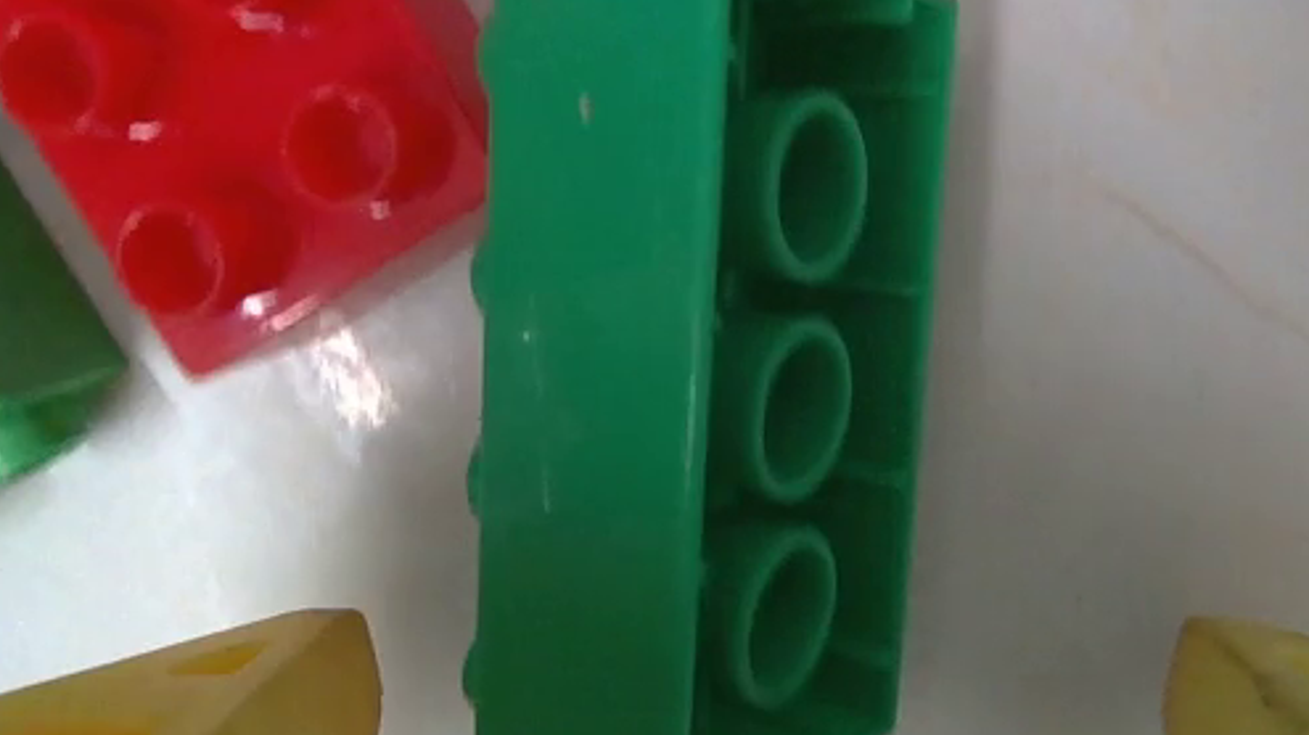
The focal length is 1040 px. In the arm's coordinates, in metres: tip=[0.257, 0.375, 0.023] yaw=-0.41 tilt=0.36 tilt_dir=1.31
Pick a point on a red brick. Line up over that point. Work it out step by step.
Red brick: pixel (186, 30)
Where the gripper would land: (774, 664)
Error right in the image ~ -0.044 m
Error up in the image ~ 0.055 m
Image right, in the arm's axes = (cos(yaw), sin(yaw)) = (cos(-0.41), sin(-0.41)) = (0.917, -0.399)
Image up, in the arm's axes = (-sin(yaw), cos(yaw)) = (0.399, 0.917)
Move = error right * image right + error up * image up = -0.044 * (0.917, -0.399) + 0.055 * (0.399, 0.917) = (-0.018, 0.068) m
New position = tip + move = (0.257, 0.375) + (-0.018, 0.068) = (0.239, 0.443) m
Length of the move = sqrt((-0.018)**2 + 0.068**2) = 0.070 m
Lined up already (within 0.02 m)? 0.070 >= 0.02, so no
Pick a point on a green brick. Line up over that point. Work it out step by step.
Green brick: pixel (715, 403)
Where the gripper would land: (774, 664)
Error right in the image ~ -0.003 m
Error up in the image ~ 0.028 m
Image right, in the arm's axes = (cos(yaw), sin(yaw)) = (cos(-0.41), sin(-0.41)) = (0.917, -0.399)
Image up, in the arm's axes = (-sin(yaw), cos(yaw)) = (0.399, 0.917)
Move = error right * image right + error up * image up = -0.003 * (0.917, -0.399) + 0.028 * (0.399, 0.917) = (0.008, 0.027) m
New position = tip + move = (0.257, 0.375) + (0.008, 0.027) = (0.265, 0.402) m
Length of the move = sqrt(0.008**2 + 0.027**2) = 0.028 m
Lined up already (within 0.02 m)? 0.028 >= 0.02, so no
